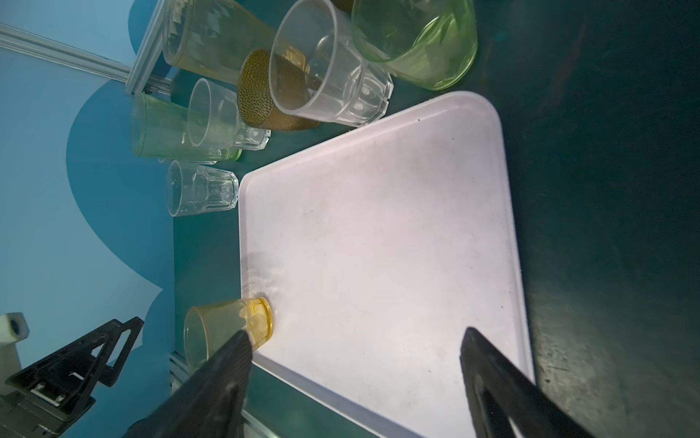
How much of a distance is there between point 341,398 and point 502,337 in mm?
187

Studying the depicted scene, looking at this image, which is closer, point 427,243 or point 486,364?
point 486,364

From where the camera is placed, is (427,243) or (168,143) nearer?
(427,243)

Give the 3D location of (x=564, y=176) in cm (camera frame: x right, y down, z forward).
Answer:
(13.6, -1.8, 15.6)

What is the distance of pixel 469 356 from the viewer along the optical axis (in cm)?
9.0

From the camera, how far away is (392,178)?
0.767ft

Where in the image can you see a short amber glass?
[226, 326]

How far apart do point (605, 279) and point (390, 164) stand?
16.4 cm

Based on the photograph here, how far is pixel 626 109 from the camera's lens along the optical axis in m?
0.139

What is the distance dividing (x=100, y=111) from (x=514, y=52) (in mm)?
880

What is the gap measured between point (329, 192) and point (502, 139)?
0.579 ft

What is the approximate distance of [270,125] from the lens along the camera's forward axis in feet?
0.839

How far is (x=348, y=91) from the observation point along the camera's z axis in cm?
19.9

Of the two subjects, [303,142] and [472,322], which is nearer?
[472,322]

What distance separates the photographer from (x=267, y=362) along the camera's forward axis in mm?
358

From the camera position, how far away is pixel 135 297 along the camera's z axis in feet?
2.060

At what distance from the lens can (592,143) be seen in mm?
148

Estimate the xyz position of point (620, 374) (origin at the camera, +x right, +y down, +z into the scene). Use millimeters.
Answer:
(153, 88, 139)
